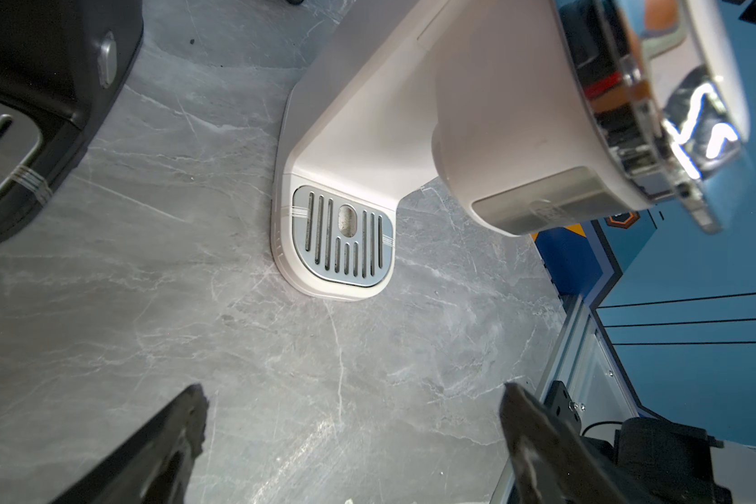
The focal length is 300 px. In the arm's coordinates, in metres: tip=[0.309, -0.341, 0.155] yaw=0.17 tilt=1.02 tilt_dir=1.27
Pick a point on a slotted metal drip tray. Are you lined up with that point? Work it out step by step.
Slotted metal drip tray: at (343, 233)
Spot straight below the gripper: (231, 382)
Offset right in the image ~ 0.070 m
Offset up in the image ~ 0.107 m
Image right, in the arm's axes = (cos(yaw), sin(yaw)) = (cos(0.17), sin(0.17)) = (0.986, 0.169)
Image up, in the arm's axes = (-sin(yaw), cos(yaw)) = (-0.169, 0.986)
Move = offset right * image right + offset up * image up = 0.070 * (0.986, 0.169) + 0.107 * (-0.169, 0.986) = (0.051, 0.117) m
New position = tip + move = (0.309, -0.341) + (0.051, 0.117) = (0.360, -0.224) m
Distance to move = sqrt(0.051**2 + 0.117**2) = 0.128 m
Lined up (within 0.02 m)? 0.128 >= 0.02, so no
